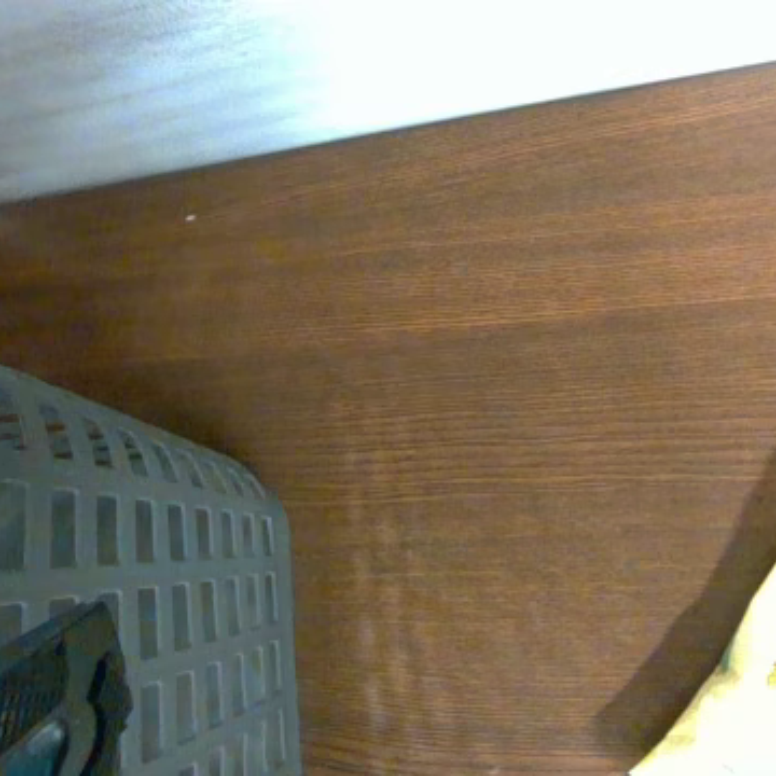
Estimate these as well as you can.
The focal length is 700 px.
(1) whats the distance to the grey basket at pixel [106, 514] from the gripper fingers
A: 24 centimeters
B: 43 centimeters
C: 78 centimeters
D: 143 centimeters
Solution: A
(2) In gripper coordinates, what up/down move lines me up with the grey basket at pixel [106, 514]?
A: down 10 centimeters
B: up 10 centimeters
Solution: A
